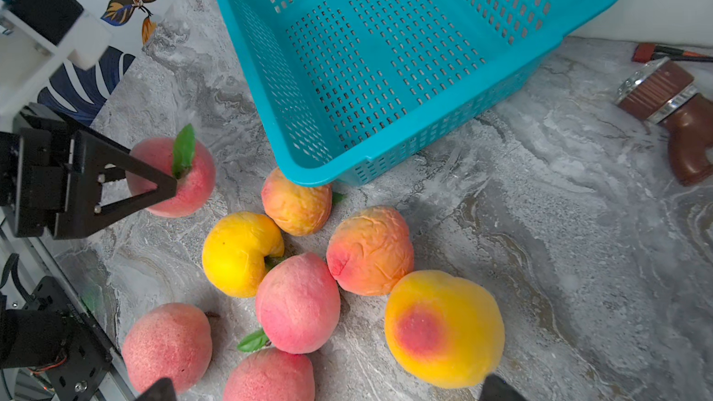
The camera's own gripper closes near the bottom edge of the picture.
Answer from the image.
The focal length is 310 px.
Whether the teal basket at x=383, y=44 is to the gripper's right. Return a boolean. true
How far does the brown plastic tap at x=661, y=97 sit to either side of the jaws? 24.2 centimeters to the right
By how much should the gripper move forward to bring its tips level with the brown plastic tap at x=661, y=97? approx. 18.0 centimeters
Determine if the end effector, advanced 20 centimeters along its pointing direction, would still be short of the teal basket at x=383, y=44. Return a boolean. true
